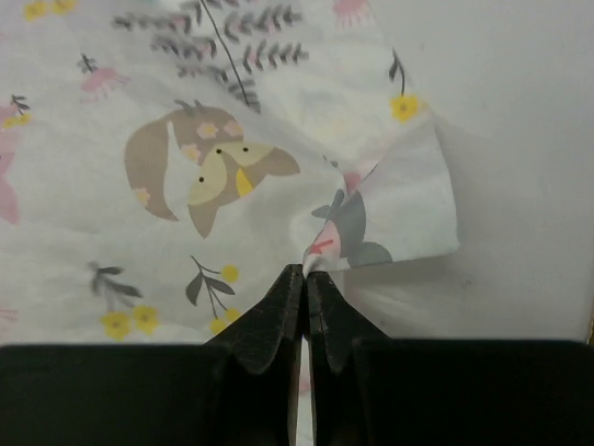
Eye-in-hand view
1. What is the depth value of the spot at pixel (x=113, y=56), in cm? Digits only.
24.3
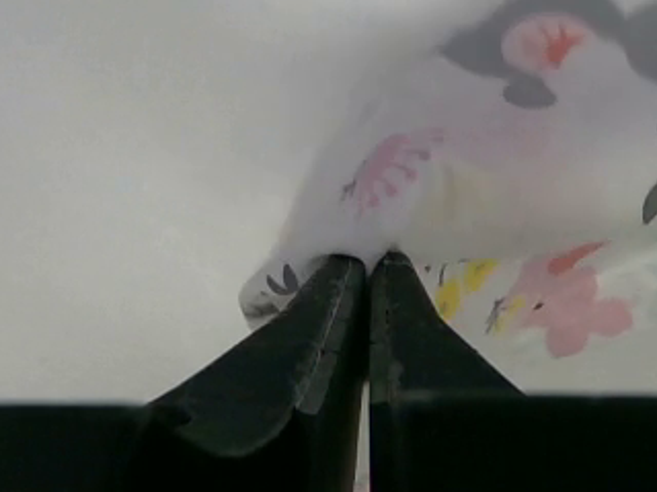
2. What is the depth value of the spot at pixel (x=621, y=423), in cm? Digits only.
3.4
